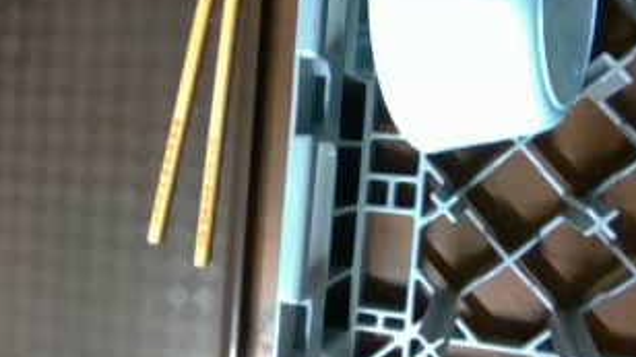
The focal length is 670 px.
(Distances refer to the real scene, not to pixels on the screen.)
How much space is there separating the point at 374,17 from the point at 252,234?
0.590 feet

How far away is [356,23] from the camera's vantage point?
0.295 metres

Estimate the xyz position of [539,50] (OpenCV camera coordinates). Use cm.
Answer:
(6.7, -3.9, 21.1)

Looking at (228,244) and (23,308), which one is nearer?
(228,244)

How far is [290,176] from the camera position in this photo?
0.843 ft

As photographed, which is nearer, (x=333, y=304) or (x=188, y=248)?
(x=333, y=304)

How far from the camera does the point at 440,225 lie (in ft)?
1.115

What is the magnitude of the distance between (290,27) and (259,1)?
0.022 m

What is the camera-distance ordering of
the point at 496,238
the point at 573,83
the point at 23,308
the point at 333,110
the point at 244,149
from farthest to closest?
the point at 23,308, the point at 244,149, the point at 496,238, the point at 333,110, the point at 573,83

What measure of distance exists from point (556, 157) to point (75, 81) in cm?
26.9

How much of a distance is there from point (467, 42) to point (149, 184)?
226 mm

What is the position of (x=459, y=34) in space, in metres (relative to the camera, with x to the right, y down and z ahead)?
(0.043, -0.044, 0.211)

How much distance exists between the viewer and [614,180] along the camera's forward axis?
1.014 ft

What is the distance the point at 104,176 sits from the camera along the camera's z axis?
388mm

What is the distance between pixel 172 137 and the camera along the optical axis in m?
0.371

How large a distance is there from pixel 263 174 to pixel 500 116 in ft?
0.543

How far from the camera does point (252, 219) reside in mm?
367

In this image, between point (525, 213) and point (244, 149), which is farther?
point (244, 149)

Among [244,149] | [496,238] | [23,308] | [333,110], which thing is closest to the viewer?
[333,110]

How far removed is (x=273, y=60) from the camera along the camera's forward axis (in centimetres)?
36.2

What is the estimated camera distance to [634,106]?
1.039ft

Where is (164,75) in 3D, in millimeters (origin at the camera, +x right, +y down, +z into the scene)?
(-88, -59, 375)

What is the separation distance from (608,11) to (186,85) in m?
0.211
